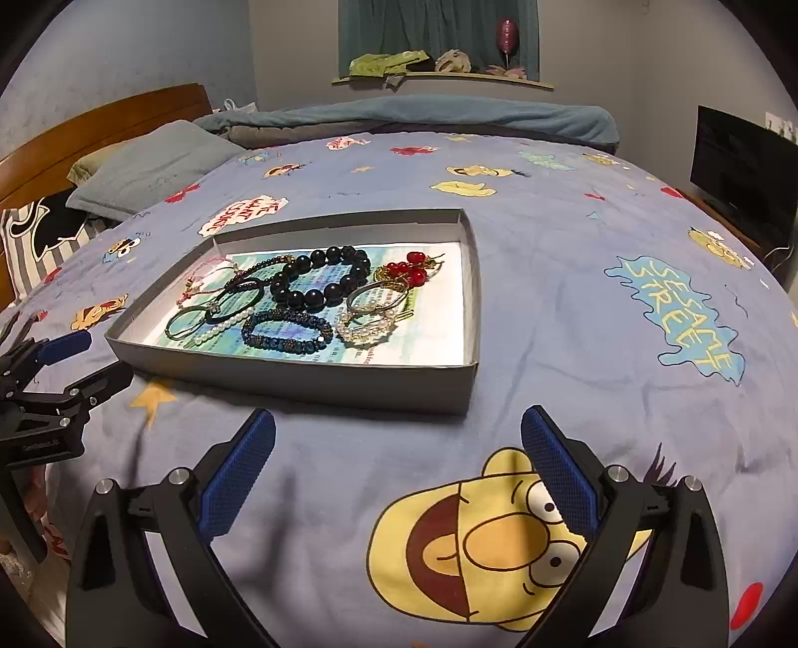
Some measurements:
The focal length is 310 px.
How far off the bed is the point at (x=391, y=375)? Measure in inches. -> 1.3
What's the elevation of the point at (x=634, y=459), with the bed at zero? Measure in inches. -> 0.0
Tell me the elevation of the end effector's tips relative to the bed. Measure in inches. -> 0.7
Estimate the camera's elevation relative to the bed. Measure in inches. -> 5.2
